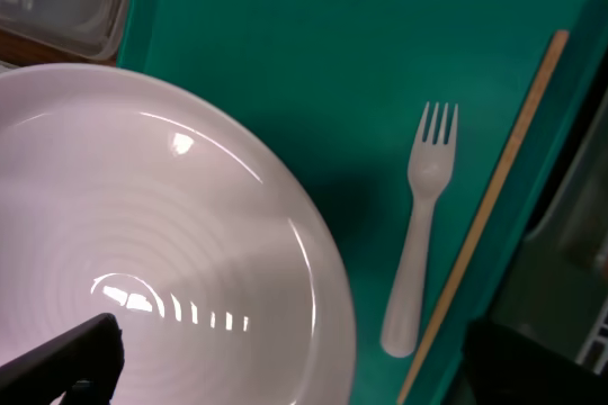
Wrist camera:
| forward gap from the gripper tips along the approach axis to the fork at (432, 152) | 13.8 cm |
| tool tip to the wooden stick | 21.2 cm |
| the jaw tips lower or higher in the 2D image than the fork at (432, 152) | lower |
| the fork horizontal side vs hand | right |
